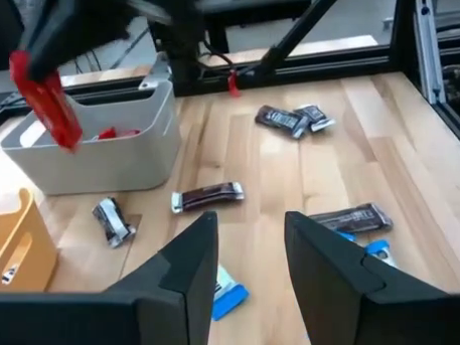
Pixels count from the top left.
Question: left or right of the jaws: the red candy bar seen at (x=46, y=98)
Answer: left

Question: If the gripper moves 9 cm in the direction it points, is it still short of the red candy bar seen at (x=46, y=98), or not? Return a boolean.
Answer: true

